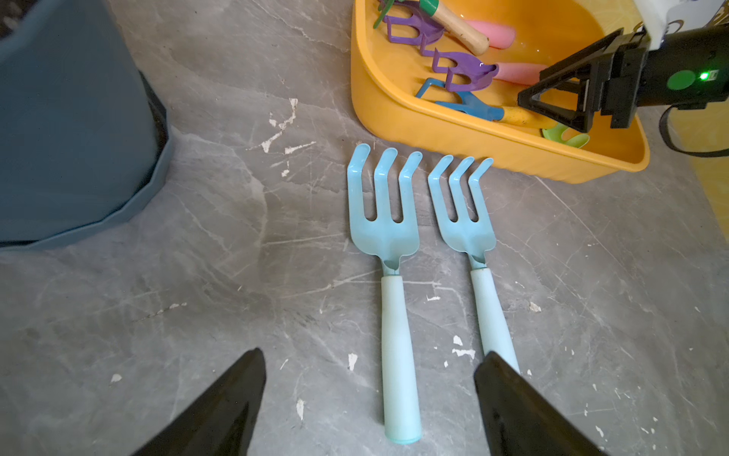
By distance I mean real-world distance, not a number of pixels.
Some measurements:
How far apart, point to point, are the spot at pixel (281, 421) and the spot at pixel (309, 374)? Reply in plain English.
I get 3.0 cm.
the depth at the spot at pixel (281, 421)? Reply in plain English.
That's 16.4 cm.
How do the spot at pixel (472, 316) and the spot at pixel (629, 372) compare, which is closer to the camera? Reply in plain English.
The spot at pixel (472, 316) is nearer the lens.
